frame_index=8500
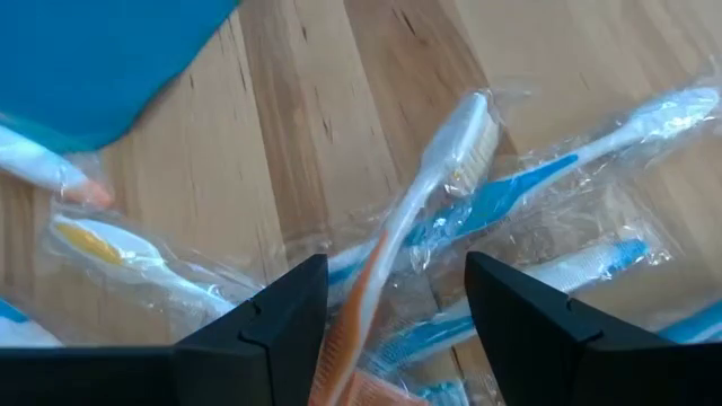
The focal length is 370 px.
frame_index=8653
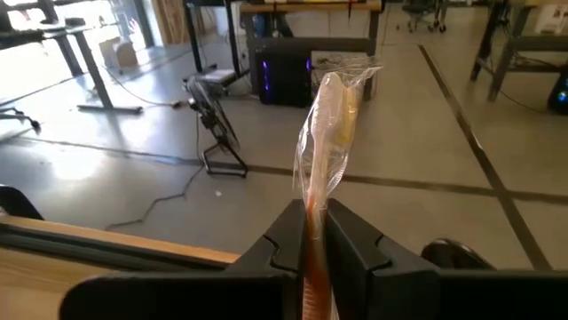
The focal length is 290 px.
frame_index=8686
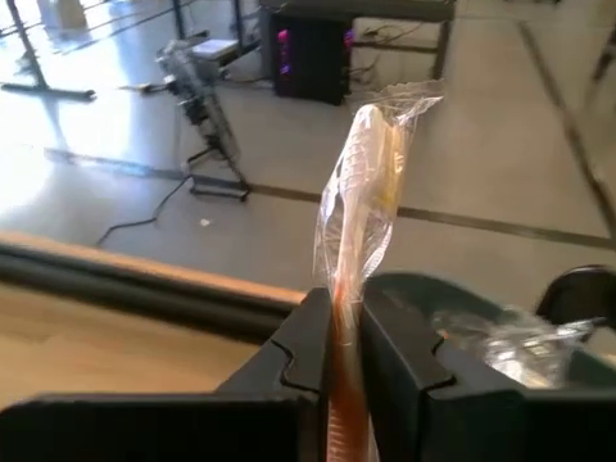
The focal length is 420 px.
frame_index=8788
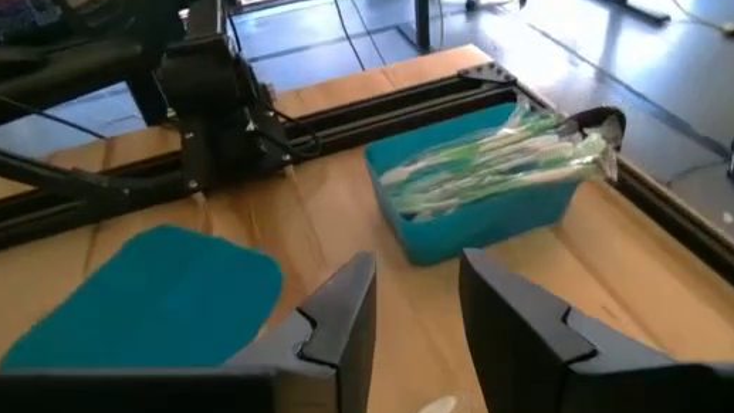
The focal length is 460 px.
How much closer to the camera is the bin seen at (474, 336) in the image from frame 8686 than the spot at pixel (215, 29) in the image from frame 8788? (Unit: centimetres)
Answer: 33.8
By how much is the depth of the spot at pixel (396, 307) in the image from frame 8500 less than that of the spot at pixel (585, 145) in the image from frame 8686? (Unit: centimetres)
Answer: 212.8
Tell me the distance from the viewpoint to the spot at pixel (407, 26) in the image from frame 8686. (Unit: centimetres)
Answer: 291.0
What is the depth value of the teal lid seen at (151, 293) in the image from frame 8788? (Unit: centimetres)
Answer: 43.6
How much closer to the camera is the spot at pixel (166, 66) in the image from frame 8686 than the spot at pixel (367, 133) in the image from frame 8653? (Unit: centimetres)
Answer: 62.6
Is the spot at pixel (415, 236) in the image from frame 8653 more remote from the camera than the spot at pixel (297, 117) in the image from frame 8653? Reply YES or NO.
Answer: NO
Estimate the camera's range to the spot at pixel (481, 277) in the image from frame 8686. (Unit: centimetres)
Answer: 146.5
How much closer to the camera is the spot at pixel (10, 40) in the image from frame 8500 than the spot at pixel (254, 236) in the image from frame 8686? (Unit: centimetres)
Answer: 145.3
